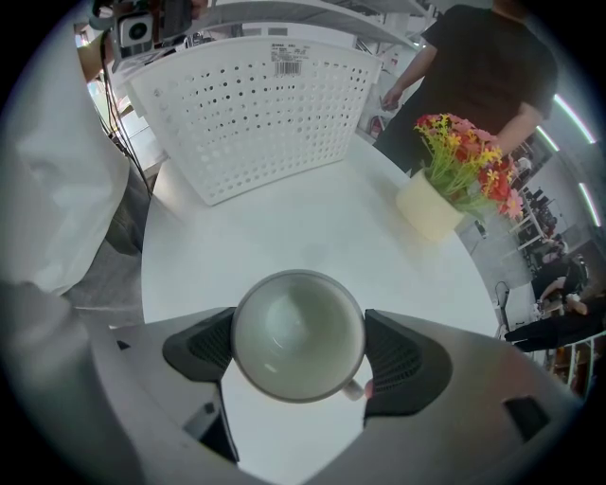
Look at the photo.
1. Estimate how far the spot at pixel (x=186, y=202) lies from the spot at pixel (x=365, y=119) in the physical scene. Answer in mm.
2377
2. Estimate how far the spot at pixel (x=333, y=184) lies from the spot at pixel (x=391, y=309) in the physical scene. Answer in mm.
235
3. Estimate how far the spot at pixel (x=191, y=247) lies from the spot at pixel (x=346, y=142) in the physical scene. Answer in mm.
346
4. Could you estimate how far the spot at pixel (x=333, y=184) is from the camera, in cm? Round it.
26
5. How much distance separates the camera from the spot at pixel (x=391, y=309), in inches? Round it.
7
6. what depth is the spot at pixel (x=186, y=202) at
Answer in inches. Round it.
9
